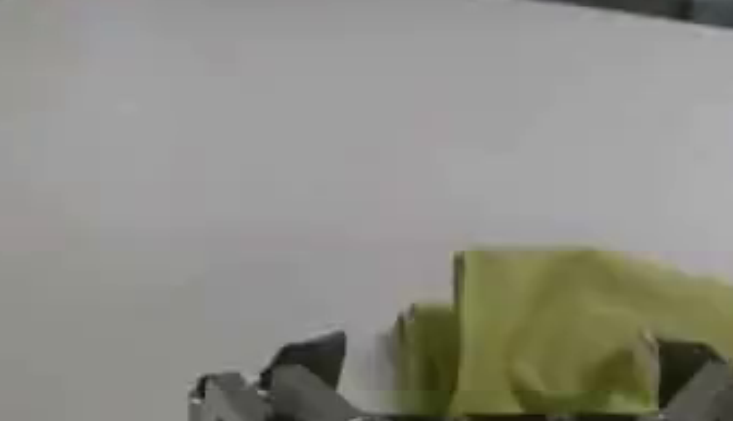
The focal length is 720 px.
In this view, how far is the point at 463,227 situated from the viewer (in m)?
0.348

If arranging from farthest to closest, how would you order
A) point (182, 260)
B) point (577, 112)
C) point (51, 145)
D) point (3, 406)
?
point (577, 112) → point (51, 145) → point (182, 260) → point (3, 406)

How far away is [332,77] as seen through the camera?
0.476 m

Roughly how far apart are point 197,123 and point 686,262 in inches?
10.69

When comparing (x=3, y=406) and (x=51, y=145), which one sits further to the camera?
(x=51, y=145)

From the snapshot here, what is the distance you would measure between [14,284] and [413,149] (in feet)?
0.673

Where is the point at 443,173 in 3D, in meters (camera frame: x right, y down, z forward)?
(0.042, -0.020, 0.387)

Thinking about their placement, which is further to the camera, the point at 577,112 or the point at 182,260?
the point at 577,112

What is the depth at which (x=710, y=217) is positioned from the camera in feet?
1.201

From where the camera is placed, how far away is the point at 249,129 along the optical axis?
1.362ft

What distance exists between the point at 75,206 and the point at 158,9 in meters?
0.261

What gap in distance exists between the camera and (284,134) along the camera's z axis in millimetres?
413

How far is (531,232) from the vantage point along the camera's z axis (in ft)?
1.141

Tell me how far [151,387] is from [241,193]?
123mm

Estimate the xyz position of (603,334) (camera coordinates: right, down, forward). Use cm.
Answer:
(8.7, 4.6, 25.9)

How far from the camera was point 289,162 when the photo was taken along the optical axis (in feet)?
1.275

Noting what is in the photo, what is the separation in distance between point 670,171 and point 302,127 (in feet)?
0.706

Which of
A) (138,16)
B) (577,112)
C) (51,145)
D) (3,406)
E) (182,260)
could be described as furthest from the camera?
(138,16)

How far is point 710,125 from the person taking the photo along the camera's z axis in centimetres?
45.0

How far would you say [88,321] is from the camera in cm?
28.5

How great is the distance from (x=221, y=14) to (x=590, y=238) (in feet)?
1.137

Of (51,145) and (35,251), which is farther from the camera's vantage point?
(51,145)

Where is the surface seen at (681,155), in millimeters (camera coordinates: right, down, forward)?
(191, -33, 416)
